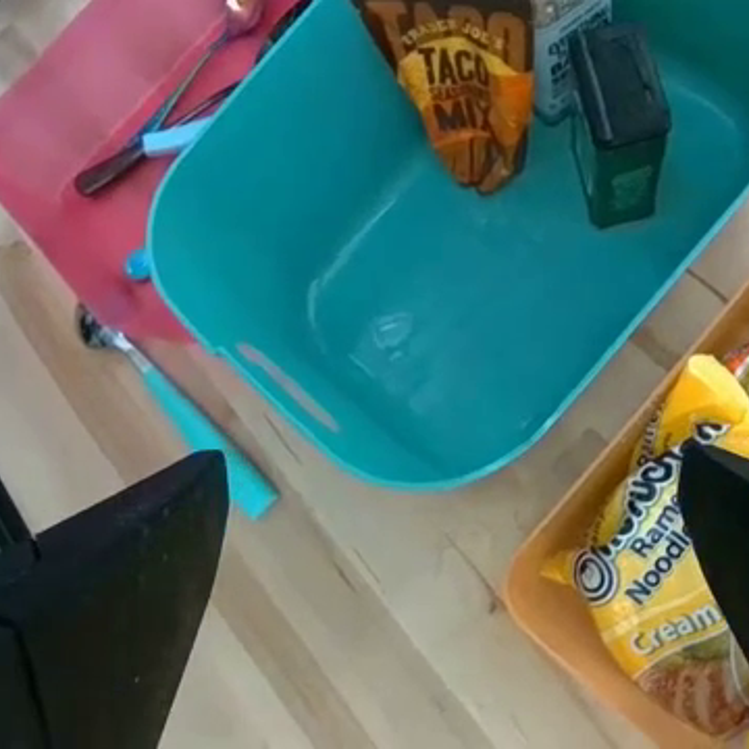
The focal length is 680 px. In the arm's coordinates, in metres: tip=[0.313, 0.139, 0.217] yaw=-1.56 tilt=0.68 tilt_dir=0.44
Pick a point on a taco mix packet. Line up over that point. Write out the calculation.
Taco mix packet: at (458, 48)
Where the gripper would land: (575, 520)
Offset right in the image ~ -0.035 m
Offset up in the image ~ 0.202 m
Image right, in the arm's axes = (cos(yaw), sin(yaw)) = (cos(-1.56), sin(-1.56)) = (0.011, -1.000)
Image up, in the arm's axes = (-sin(yaw), cos(yaw)) = (1.000, 0.011)
Move = offset right * image right + offset up * image up = -0.035 * (0.011, -1.000) + 0.202 * (1.000, 0.011) = (0.202, 0.037) m
New position = tip + move = (0.313, 0.139) + (0.202, 0.037) = (0.515, 0.176) m
Length of the move = sqrt(0.202**2 + 0.037**2) = 0.205 m
Already lined up (within 0.02 m)? 0.205 >= 0.02, so no
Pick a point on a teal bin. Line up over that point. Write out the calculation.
Teal bin: at (421, 308)
Where the gripper would land: (575, 520)
Offset right in the image ~ -0.078 m
Offset up in the image ~ 0.113 m
Image right, in the arm's axes = (cos(yaw), sin(yaw)) = (cos(-1.56), sin(-1.56)) = (0.011, -1.000)
Image up, in the arm's axes = (-sin(yaw), cos(yaw)) = (1.000, 0.011)
Move = offset right * image right + offset up * image up = -0.078 * (0.011, -1.000) + 0.113 * (1.000, 0.011) = (0.112, 0.079) m
New position = tip + move = (0.313, 0.139) + (0.112, 0.079) = (0.425, 0.218) m
Length of the move = sqrt(0.112**2 + 0.079**2) = 0.137 m
Already lined up (within 0.02 m)? 0.137 >= 0.02, so no
